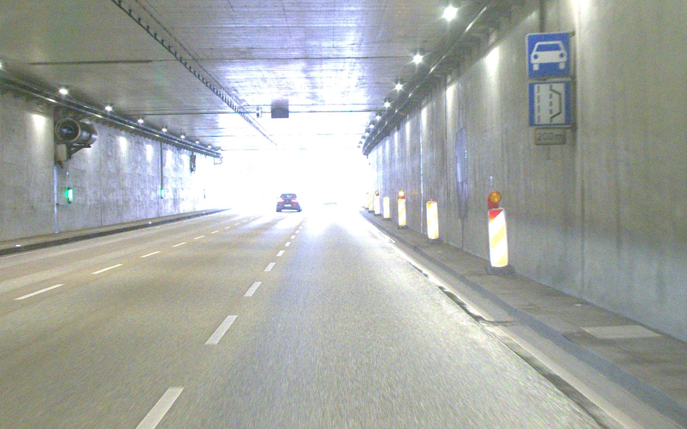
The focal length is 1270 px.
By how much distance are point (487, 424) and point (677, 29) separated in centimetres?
506

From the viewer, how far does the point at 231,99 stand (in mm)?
48334

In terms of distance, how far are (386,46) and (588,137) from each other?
15672mm

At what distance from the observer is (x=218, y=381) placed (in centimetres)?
1060

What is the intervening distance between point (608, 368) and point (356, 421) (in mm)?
2966

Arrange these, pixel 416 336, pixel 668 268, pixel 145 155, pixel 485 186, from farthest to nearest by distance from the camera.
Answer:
pixel 145 155 > pixel 485 186 > pixel 416 336 > pixel 668 268

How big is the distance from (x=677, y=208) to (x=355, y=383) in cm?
385

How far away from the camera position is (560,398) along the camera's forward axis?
32.1 feet

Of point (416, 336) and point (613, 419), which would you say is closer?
point (613, 419)

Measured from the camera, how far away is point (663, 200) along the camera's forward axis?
12.7 meters

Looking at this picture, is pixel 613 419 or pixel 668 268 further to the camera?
pixel 668 268

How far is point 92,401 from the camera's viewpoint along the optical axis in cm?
957

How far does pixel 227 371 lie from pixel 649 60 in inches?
215

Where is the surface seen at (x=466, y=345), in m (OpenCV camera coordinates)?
(1.27, 1.35, 13.16)

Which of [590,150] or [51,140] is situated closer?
[590,150]

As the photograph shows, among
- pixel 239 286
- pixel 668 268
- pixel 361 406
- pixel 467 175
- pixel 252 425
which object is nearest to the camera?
pixel 252 425

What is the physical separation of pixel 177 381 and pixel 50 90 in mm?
30295

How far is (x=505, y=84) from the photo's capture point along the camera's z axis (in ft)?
80.2

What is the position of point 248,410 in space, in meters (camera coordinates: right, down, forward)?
(-0.68, 1.40, 9.13)

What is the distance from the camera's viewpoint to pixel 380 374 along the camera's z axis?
437 inches

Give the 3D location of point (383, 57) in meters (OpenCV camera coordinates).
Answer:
(1.07, -4.21, 34.20)

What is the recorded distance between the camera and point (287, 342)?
44.0 feet

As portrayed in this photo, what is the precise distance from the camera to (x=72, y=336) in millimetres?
14000
